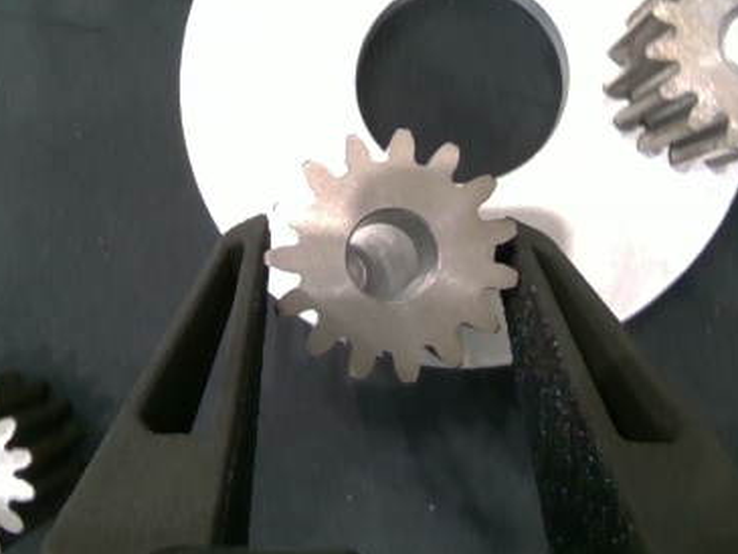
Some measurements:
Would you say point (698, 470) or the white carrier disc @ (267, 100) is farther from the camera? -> the white carrier disc @ (267, 100)
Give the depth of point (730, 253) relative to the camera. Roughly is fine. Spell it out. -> seventeen centimetres
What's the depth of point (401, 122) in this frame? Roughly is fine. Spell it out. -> seventeen centimetres
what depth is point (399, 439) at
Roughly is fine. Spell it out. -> seventeen centimetres
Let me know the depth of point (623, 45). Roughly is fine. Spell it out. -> fifteen centimetres
